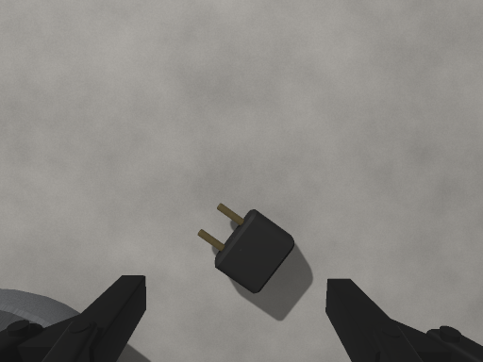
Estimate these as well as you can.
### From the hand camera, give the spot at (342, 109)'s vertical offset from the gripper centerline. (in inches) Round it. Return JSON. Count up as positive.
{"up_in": 3}

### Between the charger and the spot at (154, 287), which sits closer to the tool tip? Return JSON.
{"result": "charger"}

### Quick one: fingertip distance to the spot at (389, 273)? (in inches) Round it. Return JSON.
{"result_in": 5}

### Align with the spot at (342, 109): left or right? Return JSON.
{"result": "right"}

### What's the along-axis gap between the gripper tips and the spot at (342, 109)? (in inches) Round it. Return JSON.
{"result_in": 3}

